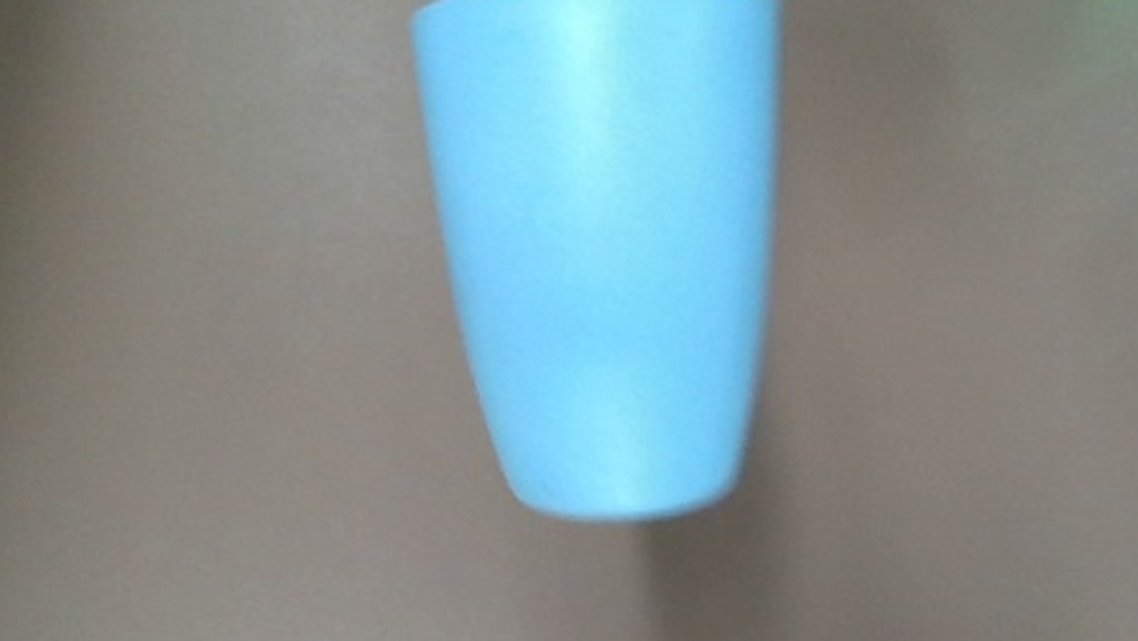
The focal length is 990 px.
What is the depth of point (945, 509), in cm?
58.0
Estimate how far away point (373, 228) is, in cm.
62.1
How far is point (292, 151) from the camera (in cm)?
63.7
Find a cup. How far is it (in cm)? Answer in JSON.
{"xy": [605, 243], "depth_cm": 25.6}
